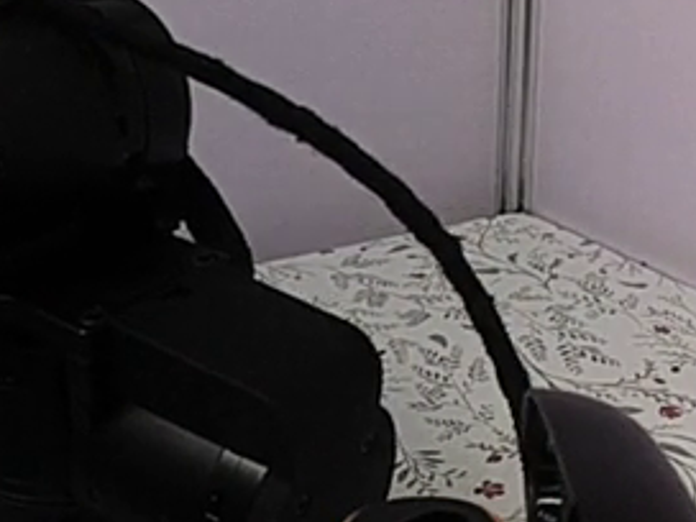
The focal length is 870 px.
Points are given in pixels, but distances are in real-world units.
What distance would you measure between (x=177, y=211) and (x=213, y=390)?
74 millimetres

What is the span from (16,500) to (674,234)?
27.20 inches

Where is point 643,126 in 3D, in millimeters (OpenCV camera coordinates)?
(280, -129, 791)

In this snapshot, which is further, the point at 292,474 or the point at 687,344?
the point at 687,344

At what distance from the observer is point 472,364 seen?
0.613 m

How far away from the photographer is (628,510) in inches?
3.13

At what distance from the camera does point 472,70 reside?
930mm

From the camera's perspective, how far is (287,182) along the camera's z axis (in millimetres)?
868

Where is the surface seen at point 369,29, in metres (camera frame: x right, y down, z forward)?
(0.020, -0.233, 0.859)

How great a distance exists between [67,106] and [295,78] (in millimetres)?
669

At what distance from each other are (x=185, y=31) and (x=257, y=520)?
26.40 inches

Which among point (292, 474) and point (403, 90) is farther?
point (403, 90)

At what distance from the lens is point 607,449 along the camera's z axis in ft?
0.289

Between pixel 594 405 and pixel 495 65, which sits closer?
pixel 594 405

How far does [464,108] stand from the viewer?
0.942m

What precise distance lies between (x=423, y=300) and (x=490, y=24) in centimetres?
36.3

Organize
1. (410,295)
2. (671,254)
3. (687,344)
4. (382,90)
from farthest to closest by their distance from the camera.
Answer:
1. (382,90)
2. (671,254)
3. (410,295)
4. (687,344)

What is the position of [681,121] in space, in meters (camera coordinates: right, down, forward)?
(0.302, -0.129, 0.746)

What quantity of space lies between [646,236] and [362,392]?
69.2 centimetres

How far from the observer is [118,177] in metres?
0.203

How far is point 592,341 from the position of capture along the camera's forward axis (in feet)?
2.100

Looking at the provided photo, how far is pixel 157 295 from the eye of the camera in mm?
194

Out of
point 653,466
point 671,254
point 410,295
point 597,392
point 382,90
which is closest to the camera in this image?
point 653,466
